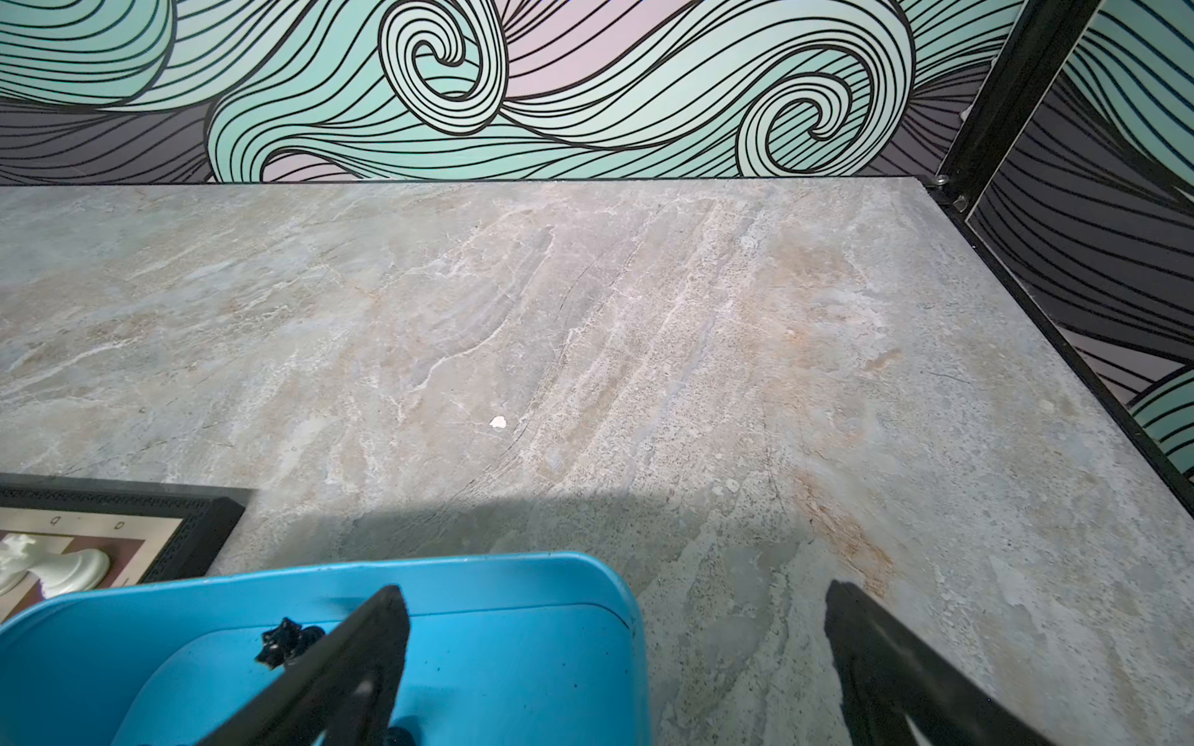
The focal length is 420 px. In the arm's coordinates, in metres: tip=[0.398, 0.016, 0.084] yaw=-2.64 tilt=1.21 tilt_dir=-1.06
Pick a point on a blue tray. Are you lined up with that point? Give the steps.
Blue tray: pixel (130, 666)
Where the gripper would land, going straight down: (612, 670)
Gap right in the picture: about -0.165 m
Gap up in the picture: about 0.001 m
Picture right, in the arm's axes = (cos(yaw), sin(yaw)) = (cos(-2.64), sin(-2.64)) = (-0.877, -0.481)
Picture up, in the arm's axes = (-sin(yaw), cos(yaw)) = (0.481, -0.877)
Move = gap right * picture right + gap up * picture up = -0.165 * (-0.877, -0.481) + 0.001 * (0.481, -0.877) = (0.145, 0.078) m
Target = tip + move = (0.398, 0.016) + (0.145, 0.078) = (0.543, 0.094) m
Length of the move = sqrt(0.145^2 + 0.078^2) = 0.165 m
Lined up (within 0.02 m)? 0.165 >= 0.02, so no
